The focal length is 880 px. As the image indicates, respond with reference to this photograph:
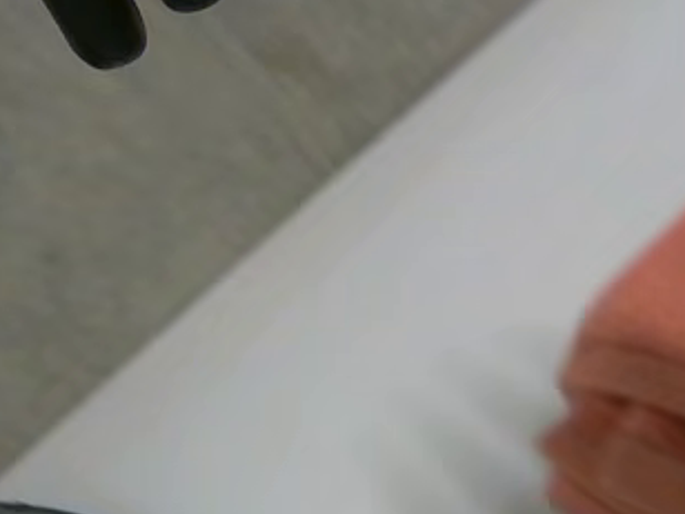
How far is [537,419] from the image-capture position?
30.2 centimetres

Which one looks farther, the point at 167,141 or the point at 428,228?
the point at 167,141

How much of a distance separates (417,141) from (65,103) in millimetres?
262

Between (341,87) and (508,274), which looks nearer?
(508,274)

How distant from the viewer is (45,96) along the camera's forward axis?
670 millimetres

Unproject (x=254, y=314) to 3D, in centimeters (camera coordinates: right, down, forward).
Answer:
(-5.7, 3.9, 59.6)

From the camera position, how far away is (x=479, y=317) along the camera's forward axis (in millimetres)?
383

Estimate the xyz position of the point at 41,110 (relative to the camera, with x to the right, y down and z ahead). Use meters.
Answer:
(-0.220, -0.108, 0.672)

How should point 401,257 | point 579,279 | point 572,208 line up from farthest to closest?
1. point 401,257
2. point 572,208
3. point 579,279

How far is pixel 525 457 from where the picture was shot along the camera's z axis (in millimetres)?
291

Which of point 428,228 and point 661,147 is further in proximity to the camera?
point 428,228

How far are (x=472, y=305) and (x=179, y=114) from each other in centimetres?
37.8

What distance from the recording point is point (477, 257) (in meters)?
0.432

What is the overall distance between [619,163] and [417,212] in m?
0.157

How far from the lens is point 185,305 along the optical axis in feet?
2.387

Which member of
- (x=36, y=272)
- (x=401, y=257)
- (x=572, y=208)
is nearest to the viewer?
(x=572, y=208)

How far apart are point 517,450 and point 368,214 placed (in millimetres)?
319

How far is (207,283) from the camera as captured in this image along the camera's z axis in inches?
28.69

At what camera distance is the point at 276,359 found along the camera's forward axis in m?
0.508

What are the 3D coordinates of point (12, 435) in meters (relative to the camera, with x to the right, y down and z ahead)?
(-0.255, 0.139, 0.712)

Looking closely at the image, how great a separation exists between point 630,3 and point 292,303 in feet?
0.993

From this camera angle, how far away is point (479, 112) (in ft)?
2.004

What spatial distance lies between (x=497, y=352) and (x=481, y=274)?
70mm
